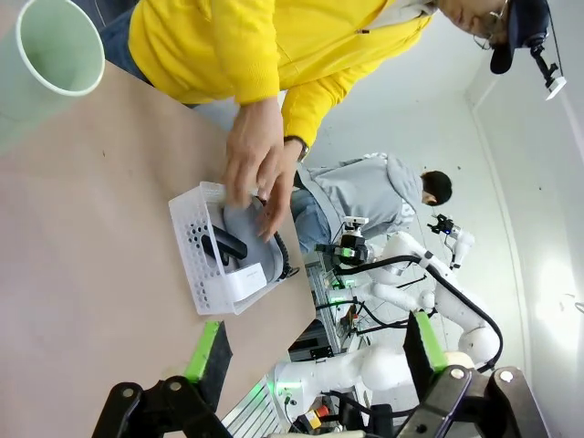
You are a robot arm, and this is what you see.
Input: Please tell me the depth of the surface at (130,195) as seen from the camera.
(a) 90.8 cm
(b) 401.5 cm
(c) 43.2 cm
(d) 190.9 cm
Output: (c)
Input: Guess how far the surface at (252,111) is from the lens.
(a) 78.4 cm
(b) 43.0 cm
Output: (b)
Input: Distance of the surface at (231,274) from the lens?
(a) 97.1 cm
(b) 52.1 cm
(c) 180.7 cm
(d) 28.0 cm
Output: (b)
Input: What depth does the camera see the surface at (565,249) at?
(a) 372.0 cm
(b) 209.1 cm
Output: (b)
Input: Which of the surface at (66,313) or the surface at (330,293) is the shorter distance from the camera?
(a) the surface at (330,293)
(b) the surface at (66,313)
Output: (b)
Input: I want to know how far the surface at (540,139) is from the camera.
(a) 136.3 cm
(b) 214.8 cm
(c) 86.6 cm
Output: (b)
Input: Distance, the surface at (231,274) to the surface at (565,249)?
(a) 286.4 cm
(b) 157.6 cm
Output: (a)
